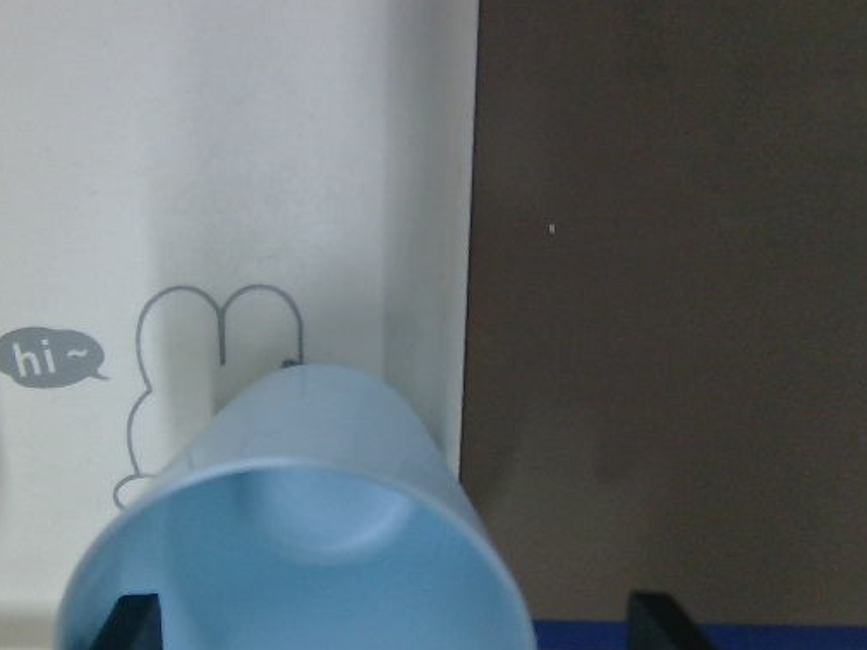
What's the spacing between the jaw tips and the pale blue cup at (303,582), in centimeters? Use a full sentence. The straight-line distance between the gripper tips and the pale blue cup at (303,582) is 4.3 centimetres.
